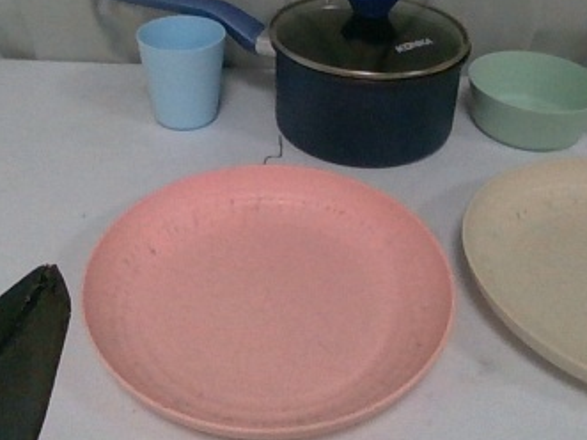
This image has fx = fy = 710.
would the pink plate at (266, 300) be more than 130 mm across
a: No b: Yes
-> b
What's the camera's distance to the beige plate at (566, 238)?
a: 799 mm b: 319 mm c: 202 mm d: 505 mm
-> d
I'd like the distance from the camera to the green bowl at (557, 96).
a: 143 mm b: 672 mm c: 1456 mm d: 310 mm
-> b
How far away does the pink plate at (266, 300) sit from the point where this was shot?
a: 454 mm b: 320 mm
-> a
